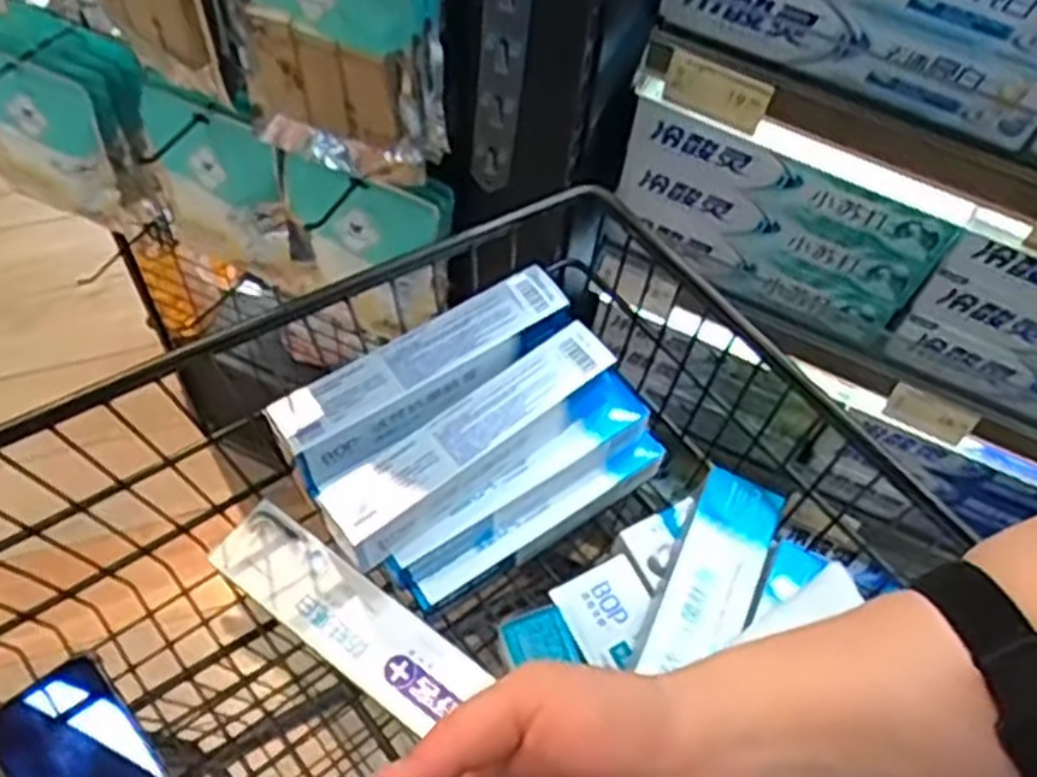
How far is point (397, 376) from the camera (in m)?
0.58
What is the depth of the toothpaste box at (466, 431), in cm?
58.2
